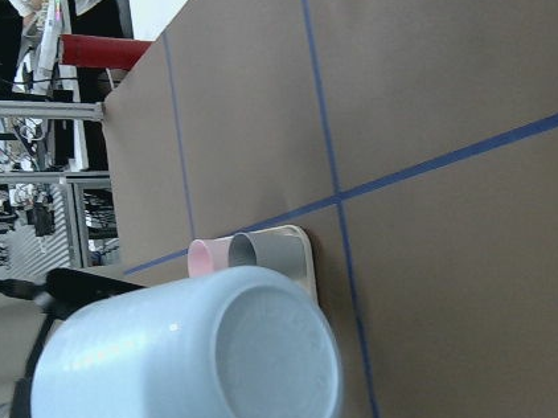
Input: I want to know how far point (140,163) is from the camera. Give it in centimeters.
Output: 124.3 centimeters
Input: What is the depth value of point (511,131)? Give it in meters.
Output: 0.527 meters
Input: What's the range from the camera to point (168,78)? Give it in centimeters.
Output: 110.5 centimeters
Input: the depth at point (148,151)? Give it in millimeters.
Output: 1204 millimeters
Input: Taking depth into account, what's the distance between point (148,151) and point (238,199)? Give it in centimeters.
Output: 36.9 centimeters
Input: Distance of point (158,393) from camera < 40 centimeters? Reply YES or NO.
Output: YES
